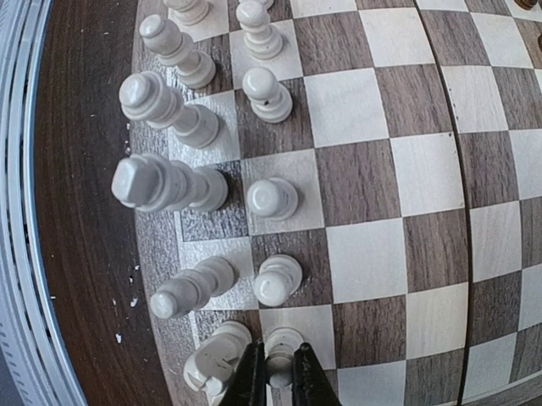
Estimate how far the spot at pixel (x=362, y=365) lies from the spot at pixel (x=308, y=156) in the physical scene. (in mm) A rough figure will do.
89

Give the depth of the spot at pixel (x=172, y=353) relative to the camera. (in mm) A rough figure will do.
119

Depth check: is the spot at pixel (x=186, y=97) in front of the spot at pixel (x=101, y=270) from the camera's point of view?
Yes.

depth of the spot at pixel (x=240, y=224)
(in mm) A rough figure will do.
113

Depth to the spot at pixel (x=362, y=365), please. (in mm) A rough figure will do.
103

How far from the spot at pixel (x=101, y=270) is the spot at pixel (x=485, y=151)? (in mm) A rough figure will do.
214

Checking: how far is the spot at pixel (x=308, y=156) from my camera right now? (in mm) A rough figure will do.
109

